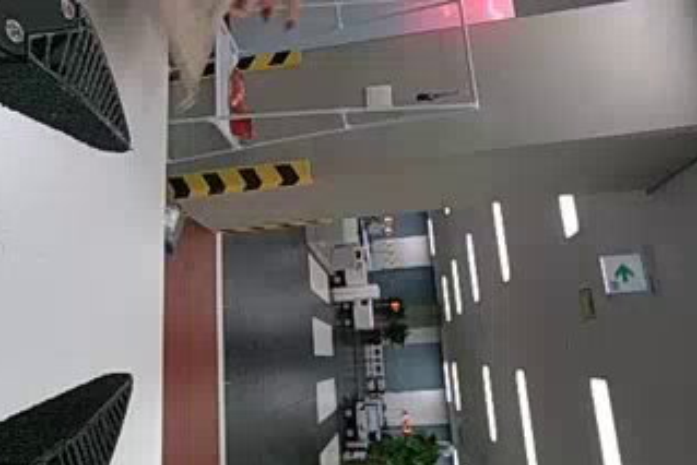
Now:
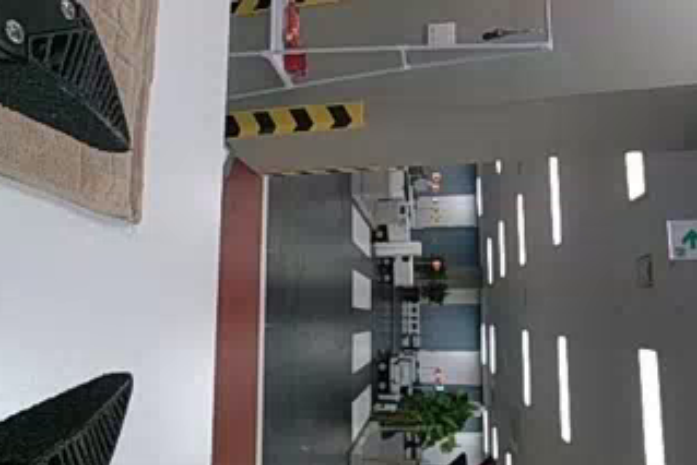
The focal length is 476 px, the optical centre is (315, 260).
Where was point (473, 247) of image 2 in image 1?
[429, 286]
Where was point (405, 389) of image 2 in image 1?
[373, 435]
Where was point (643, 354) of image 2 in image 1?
[594, 384]
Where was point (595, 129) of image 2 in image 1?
[526, 178]
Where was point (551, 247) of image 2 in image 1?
[501, 284]
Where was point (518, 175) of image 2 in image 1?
[466, 216]
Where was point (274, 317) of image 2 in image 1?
[233, 372]
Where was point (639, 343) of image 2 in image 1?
[590, 374]
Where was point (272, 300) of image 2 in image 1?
[230, 356]
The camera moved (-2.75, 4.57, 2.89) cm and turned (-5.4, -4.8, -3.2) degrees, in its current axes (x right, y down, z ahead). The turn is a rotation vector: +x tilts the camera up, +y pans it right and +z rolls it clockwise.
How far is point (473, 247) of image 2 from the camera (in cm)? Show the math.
In image 1: (429, 286)
Lens distortion: small
Corrected for the turn = (429, 286) rotated by (5.4, 4.8, 3.2) degrees = (472, 249)
Disparity in y = 249 − 247 = 2 px, too small to triangulate
Depth ≈ 1152.1 cm
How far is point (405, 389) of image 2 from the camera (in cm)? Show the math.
In image 1: (373, 435)
Lens distortion: small
Corrected for the turn = (373, 435) rotated by (5.4, 4.8, 3.2) degrees = (403, 391)
Disparity in x = 403 − 405 = -2 px, too small to triangulate
Depth ≈ 932.8 cm
